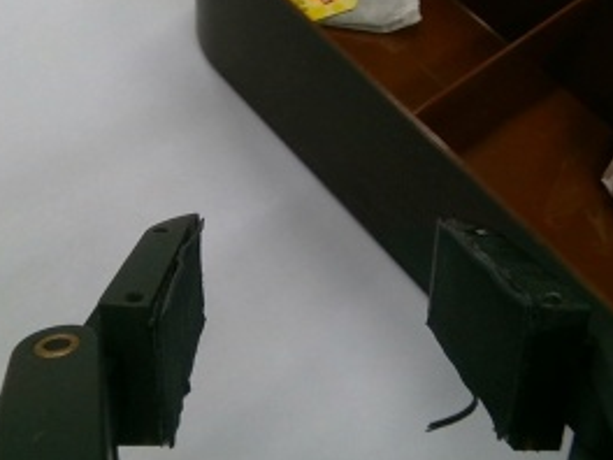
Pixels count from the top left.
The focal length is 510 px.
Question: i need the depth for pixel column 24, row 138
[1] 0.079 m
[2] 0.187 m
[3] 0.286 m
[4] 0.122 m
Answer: 2

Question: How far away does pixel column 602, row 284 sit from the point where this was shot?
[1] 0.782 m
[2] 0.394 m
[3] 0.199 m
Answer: 3

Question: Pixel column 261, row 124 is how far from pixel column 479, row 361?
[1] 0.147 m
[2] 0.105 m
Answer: 1

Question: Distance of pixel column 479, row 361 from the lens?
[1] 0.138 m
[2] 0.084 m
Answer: 2

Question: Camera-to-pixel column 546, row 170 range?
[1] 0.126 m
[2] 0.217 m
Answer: 2

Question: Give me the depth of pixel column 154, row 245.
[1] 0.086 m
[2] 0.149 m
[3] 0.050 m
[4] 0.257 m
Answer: 1

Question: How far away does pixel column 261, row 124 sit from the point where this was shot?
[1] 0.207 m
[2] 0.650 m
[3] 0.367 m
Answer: 1

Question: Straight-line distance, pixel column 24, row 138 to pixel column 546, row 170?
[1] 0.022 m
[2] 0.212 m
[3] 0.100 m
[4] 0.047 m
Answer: 2

